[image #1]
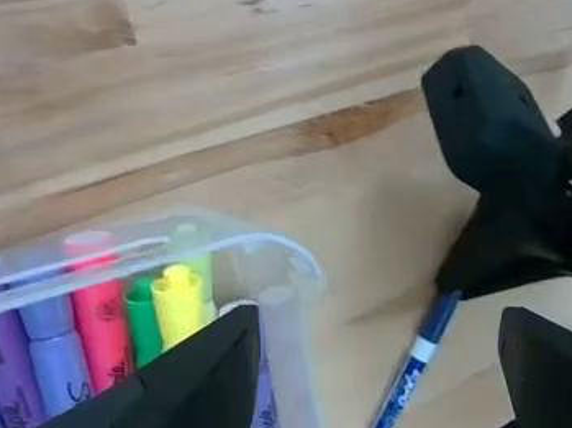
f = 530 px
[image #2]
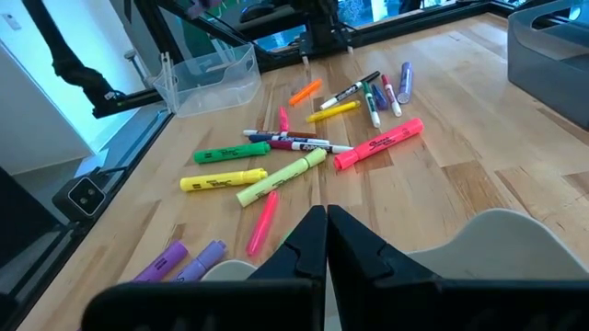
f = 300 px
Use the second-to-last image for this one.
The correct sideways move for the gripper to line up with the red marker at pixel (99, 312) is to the left.
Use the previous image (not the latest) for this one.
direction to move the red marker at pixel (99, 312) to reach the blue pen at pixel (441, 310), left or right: right
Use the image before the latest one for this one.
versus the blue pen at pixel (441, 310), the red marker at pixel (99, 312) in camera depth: closer
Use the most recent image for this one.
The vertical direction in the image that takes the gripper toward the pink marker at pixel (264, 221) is down.
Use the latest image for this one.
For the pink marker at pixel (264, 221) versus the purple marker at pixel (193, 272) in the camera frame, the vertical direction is up.
